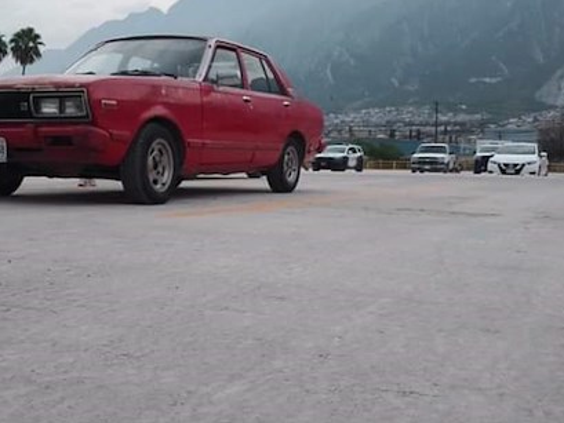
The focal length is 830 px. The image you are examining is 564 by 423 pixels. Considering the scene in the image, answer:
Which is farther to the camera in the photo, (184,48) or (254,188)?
(254,188)

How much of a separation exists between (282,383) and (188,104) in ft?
18.7

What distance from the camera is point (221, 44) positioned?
880cm

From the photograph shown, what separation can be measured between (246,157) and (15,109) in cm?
287

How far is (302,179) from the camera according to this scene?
16.2 meters

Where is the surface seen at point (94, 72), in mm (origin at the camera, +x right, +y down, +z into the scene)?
(-1863, -1384, 8122)

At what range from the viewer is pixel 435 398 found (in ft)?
7.83

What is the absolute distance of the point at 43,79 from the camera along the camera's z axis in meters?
7.03

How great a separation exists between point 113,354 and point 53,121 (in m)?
4.58

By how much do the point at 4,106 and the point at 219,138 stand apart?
89.2 inches

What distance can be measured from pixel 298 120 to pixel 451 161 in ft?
98.1

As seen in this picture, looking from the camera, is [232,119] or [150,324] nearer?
[150,324]

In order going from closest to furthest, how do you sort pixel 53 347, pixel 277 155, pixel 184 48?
1. pixel 53 347
2. pixel 184 48
3. pixel 277 155

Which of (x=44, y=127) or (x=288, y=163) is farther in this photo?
(x=288, y=163)

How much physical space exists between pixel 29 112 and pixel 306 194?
13.5ft

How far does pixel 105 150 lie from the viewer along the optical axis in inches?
270

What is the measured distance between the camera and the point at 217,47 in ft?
28.5

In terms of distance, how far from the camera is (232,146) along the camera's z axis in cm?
875

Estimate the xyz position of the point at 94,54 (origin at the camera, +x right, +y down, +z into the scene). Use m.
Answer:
(-1.96, -1.64, 8.53)

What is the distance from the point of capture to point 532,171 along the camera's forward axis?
27575 millimetres

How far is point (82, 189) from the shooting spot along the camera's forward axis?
10063 mm

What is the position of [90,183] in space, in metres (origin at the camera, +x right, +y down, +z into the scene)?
(-2.54, -0.37, 10.84)

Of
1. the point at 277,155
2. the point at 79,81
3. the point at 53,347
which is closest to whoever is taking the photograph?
the point at 53,347
